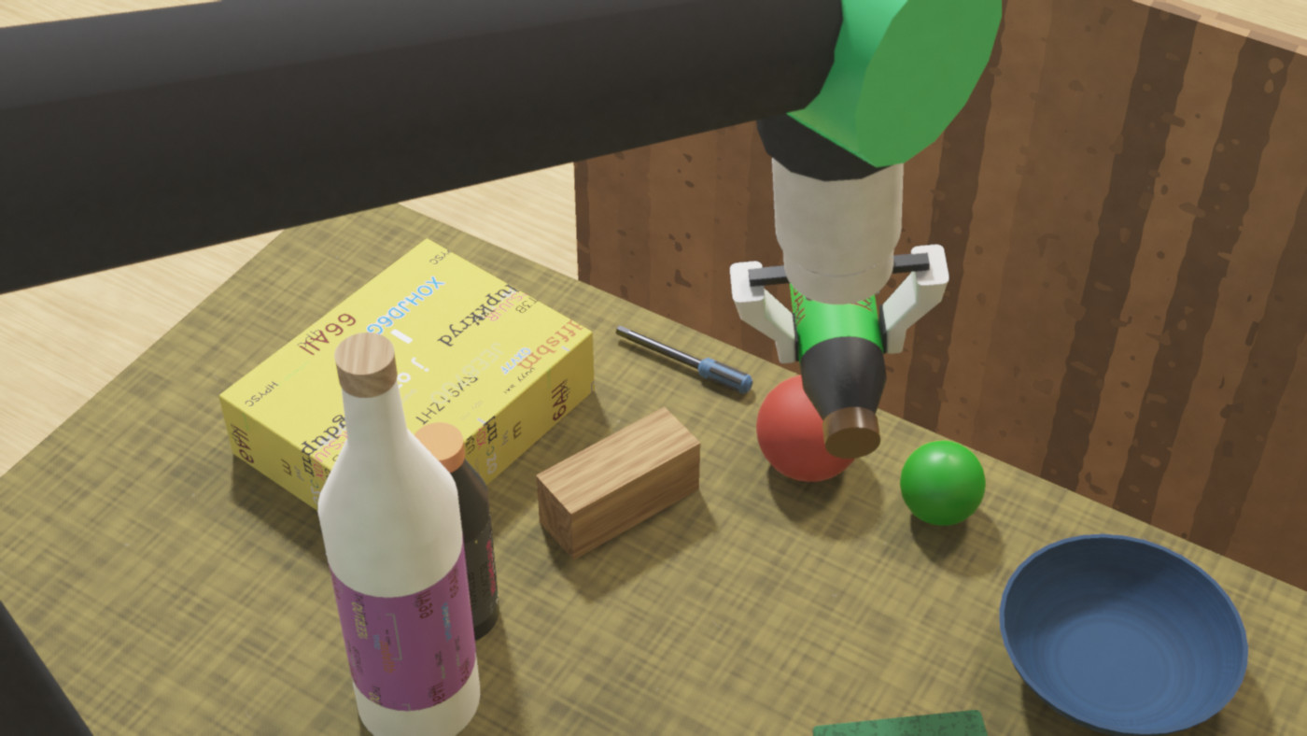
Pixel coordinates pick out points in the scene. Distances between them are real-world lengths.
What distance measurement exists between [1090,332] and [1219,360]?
0.380 ft

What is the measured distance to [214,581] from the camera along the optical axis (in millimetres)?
1186

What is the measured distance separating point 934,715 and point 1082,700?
0.11 metres

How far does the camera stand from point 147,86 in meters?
0.53

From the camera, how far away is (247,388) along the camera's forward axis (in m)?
1.23

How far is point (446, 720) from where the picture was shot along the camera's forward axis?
42.83 inches

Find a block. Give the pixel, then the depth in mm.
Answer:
[618,482], 1183 mm

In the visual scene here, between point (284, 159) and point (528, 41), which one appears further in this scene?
point (528, 41)

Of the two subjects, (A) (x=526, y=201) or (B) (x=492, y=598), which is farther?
(A) (x=526, y=201)

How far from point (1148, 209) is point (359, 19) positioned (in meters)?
1.04

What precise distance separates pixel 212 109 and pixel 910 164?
112.7cm

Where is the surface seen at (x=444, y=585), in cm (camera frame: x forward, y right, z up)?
(100.5, -11.6, -12.0)

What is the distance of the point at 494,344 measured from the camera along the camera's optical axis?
125.6cm

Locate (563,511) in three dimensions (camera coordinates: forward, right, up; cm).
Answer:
(117.4, -5.8, -9.3)

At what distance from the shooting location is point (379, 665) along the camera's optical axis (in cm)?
103.9

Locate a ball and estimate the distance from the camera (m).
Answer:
(942,483), 1.181 m

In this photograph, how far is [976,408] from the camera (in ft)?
5.76

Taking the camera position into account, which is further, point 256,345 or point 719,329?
point 719,329

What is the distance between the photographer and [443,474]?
98.6cm
